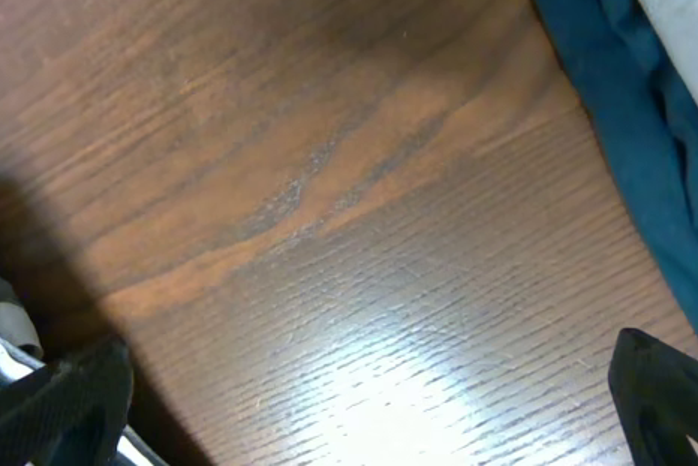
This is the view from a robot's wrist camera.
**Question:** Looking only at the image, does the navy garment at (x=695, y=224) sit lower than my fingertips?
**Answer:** No.

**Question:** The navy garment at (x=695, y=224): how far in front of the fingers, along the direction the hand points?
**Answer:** Approximately 9.9 cm.

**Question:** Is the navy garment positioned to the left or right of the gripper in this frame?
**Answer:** I'm going with right.

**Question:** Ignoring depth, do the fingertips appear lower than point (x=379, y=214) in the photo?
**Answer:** Yes.

